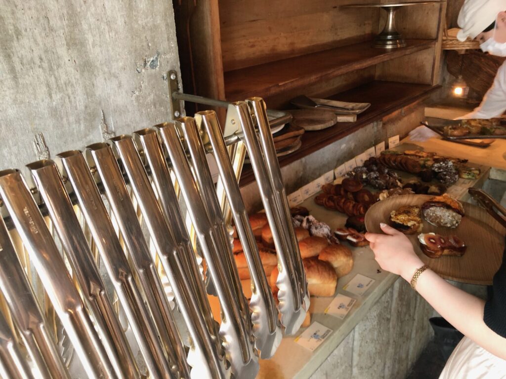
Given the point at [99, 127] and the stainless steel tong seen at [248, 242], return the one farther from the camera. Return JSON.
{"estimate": "point at [99, 127]"}
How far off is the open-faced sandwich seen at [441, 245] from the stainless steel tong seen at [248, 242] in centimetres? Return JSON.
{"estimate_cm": 56.2}
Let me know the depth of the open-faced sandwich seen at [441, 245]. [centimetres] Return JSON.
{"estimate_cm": 103.7}
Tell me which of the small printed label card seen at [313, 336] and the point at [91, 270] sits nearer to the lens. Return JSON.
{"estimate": "point at [91, 270]"}
